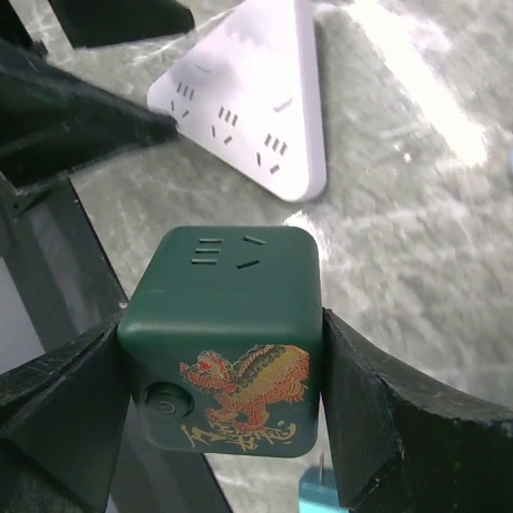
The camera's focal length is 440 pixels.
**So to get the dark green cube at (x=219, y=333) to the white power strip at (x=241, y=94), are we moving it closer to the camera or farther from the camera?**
farther

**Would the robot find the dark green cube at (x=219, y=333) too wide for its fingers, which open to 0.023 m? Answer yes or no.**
yes

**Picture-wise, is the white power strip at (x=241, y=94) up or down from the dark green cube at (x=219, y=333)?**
up

